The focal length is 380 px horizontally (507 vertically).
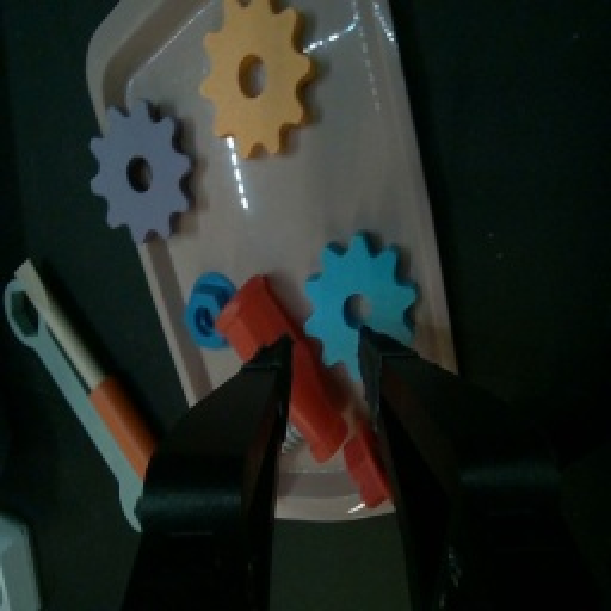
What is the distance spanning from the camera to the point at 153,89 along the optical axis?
0.18m

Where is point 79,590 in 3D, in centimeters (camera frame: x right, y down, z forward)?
(-20.5, 19.4, 33.8)

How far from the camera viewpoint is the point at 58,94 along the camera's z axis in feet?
0.68

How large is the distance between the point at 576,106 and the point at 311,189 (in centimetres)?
9.9

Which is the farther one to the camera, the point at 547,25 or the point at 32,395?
the point at 32,395

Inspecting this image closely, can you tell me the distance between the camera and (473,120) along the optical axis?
138 millimetres

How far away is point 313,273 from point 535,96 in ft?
0.33

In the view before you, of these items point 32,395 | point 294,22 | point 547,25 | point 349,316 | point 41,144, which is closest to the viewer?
point 547,25

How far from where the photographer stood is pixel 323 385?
7.01 inches

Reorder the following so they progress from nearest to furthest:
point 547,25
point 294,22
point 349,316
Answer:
point 547,25 < point 294,22 < point 349,316

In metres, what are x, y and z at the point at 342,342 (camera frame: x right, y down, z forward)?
(0.017, 0.012, 0.169)

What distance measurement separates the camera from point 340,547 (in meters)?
0.21

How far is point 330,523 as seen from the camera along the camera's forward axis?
0.21 m

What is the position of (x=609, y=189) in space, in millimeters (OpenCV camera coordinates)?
(105, -30, 128)

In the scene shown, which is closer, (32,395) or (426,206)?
(426,206)

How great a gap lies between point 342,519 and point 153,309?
138 mm

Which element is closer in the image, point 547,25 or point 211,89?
point 547,25

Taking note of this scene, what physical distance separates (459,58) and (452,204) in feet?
0.13

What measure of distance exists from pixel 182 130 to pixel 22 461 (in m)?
0.28

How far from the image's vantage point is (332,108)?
15.4 centimetres

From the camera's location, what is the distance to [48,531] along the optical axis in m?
0.33

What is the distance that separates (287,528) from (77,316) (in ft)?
0.56

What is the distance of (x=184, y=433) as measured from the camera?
82 mm
